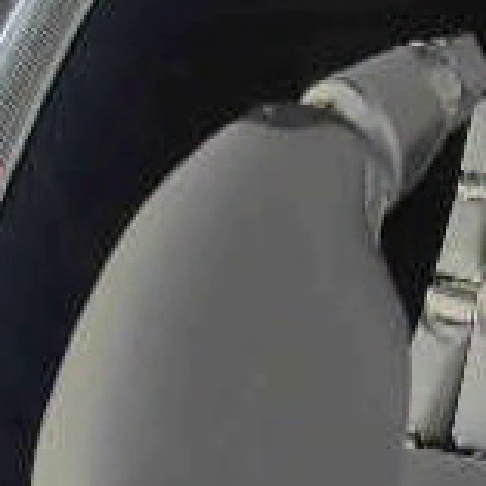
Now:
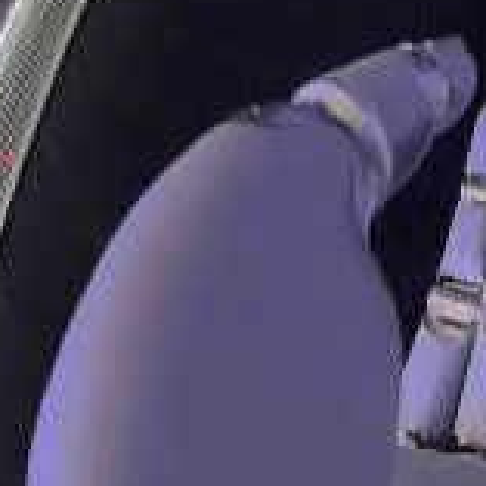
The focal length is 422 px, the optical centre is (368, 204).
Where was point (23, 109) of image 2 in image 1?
[14, 122]
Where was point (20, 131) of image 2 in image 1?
[9, 143]
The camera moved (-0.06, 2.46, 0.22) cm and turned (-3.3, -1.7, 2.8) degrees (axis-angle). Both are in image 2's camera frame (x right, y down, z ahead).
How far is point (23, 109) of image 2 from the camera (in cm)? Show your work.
In image 1: (14, 122)
Lens distortion: too large to triangulate
Depth ≈ 98.6 cm
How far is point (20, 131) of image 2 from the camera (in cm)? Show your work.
In image 1: (9, 143)
Lens distortion: too large to triangulate
Depth ≈ 98.3 cm
